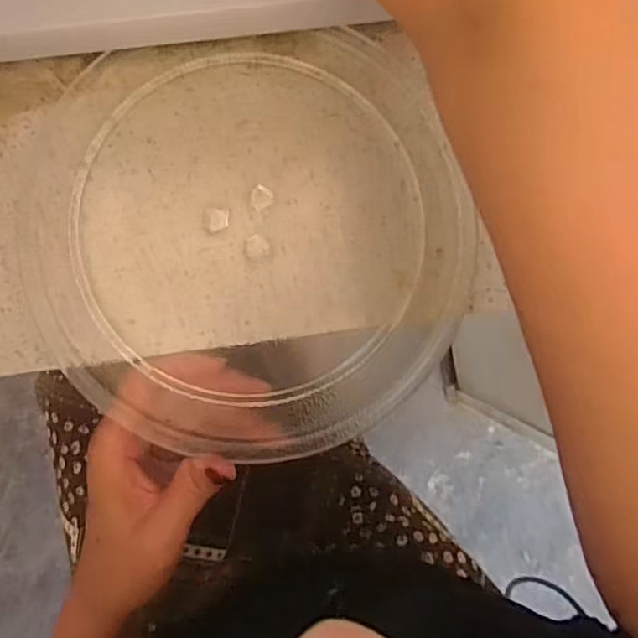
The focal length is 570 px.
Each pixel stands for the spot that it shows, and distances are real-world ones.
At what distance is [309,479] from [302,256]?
0.292 meters

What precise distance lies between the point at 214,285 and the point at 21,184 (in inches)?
4.82

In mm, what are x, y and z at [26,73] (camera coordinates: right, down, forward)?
(-167, -139, 284)

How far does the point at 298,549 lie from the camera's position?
1.733 feet

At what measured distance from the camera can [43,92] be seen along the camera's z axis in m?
0.286

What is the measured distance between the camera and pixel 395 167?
0.316 m

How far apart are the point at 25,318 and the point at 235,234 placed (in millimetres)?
124

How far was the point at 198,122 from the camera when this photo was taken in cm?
30.0

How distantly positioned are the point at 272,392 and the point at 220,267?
0.233 ft

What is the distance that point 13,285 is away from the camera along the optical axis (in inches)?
11.53

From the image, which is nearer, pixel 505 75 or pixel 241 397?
pixel 505 75

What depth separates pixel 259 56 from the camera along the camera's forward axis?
30.2 centimetres

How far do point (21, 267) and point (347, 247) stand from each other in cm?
18.0

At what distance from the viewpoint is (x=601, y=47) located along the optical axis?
166 mm

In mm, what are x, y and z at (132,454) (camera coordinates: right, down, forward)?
(-99, 68, 303)

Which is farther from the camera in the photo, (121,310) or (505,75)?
(121,310)

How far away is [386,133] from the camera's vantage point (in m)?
0.312

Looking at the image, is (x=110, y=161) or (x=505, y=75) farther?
(x=110, y=161)

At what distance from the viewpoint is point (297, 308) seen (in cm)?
31.6

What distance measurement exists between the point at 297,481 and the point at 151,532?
0.860 ft

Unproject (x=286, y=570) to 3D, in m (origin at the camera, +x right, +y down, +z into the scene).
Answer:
(-0.034, 0.202, 0.524)
